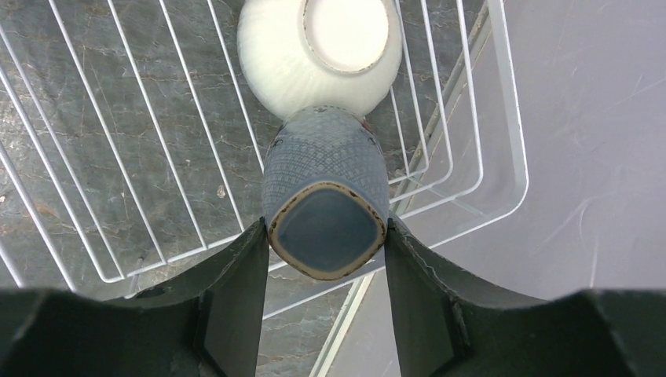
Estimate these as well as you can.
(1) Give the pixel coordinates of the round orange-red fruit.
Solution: not in the image
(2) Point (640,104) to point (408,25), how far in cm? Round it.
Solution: approx. 18 cm
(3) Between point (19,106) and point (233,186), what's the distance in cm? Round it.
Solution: approx. 15 cm
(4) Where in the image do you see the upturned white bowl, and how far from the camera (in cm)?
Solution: (275,63), 21 cm
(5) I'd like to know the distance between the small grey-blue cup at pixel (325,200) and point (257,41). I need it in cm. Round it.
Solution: approx. 13 cm
